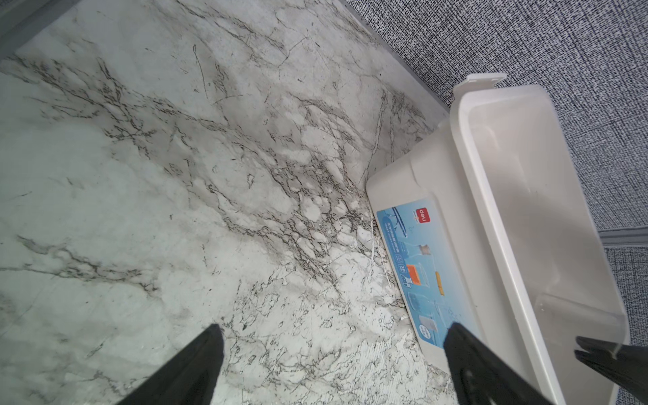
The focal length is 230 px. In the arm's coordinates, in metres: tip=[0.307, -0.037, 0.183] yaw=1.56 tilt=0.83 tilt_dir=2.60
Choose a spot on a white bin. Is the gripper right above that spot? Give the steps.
White bin: pixel (489, 234)
Where the gripper would land: (251, 292)
Gap right in the image ≈ 0.156 m
Gap up in the image ≈ 0.050 m
Image right, in the arm's axes = (cos(yaw), sin(yaw)) = (cos(1.56), sin(1.56)) = (0.011, 1.000)
Image up, in the arm's axes = (-sin(yaw), cos(yaw)) = (-1.000, 0.011)
Move = gap right × image right + gap up × image up = 0.156 × (0.011, 1.000) + 0.050 × (-1.000, 0.011) = (-0.048, 0.157) m
Goal = tip + move = (0.307, -0.037) + (-0.048, 0.157) = (0.259, 0.120) m
Length of the move = √((-0.048)² + 0.157²) = 0.164 m
Lined up (within 0.02 m)? 0.164 ≥ 0.02, so no
